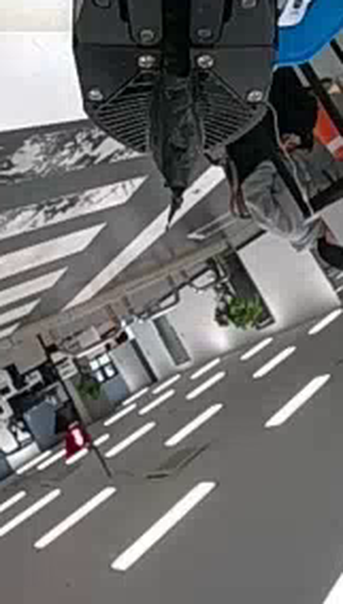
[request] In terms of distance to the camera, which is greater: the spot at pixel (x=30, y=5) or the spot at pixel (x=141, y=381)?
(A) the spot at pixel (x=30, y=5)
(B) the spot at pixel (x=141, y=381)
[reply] B
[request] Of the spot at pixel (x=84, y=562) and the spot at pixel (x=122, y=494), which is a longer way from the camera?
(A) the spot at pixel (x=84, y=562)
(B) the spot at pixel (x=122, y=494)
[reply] B
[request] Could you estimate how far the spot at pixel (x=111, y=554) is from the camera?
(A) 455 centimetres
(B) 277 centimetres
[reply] A
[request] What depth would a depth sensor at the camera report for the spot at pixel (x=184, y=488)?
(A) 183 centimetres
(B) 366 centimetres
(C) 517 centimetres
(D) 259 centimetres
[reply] C
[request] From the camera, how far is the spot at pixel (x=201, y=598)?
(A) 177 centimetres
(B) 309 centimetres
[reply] B
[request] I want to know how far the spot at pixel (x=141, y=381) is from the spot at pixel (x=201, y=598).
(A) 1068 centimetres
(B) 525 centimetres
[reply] B
